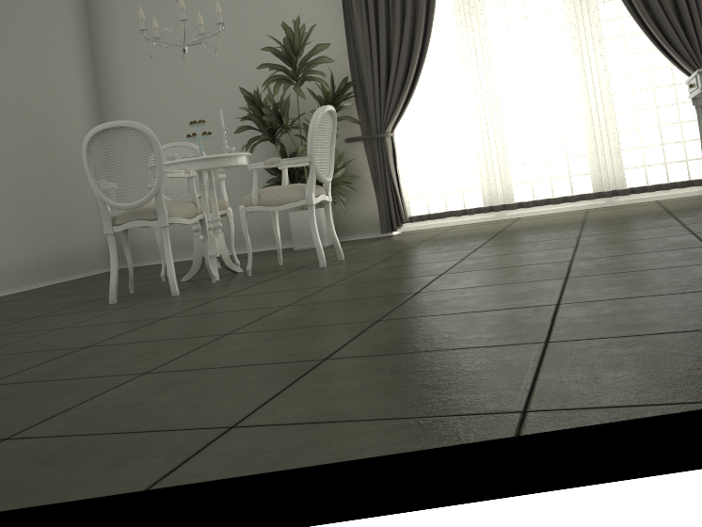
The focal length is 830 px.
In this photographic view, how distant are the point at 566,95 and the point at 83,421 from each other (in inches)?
240

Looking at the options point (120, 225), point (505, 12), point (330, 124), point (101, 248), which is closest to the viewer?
point (120, 225)

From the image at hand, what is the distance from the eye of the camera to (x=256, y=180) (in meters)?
5.45

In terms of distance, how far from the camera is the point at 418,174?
7697 millimetres

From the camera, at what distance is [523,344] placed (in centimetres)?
223

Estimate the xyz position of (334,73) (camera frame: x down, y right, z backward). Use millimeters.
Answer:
(-1826, -158, -7884)

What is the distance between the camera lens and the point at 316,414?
5.99 feet

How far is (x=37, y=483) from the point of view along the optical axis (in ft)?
5.30

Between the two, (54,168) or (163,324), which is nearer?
(163,324)

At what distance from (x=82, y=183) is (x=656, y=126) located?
5.47 m

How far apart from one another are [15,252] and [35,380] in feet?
16.4

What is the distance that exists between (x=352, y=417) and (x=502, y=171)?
5962 millimetres

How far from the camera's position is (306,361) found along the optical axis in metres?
2.41

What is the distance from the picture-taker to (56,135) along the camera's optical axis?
26.1 feet

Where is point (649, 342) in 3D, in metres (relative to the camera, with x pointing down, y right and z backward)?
(0.19, 0.72, -2.06)

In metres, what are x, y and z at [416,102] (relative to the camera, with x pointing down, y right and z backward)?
(-1.49, 0.61, -7.60)

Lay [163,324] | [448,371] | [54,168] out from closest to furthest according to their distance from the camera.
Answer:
1. [448,371]
2. [163,324]
3. [54,168]

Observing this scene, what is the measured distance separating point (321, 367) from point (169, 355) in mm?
763

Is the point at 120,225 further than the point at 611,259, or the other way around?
the point at 120,225

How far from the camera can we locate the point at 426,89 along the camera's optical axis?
7609 mm

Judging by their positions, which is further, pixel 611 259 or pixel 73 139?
pixel 73 139

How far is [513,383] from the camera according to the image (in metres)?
1.85

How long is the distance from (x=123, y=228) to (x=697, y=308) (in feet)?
11.4
